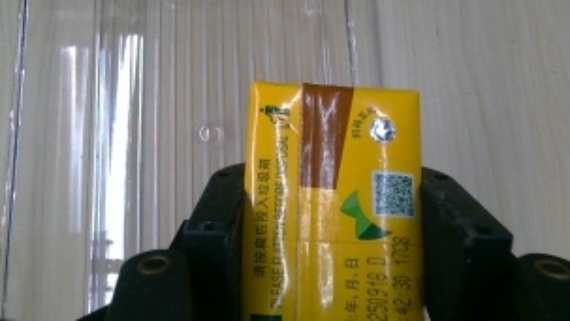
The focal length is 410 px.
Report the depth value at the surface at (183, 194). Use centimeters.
In camera coordinates, the surface at (183, 194) has a depth of 25.4 cm.
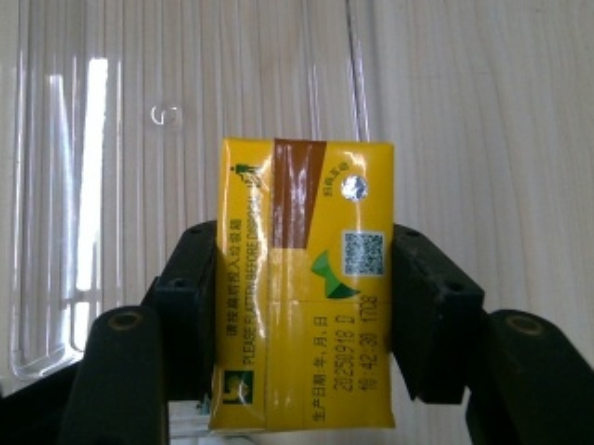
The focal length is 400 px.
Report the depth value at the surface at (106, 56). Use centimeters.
In camera coordinates, the surface at (106, 56) has a depth of 20.4 cm.
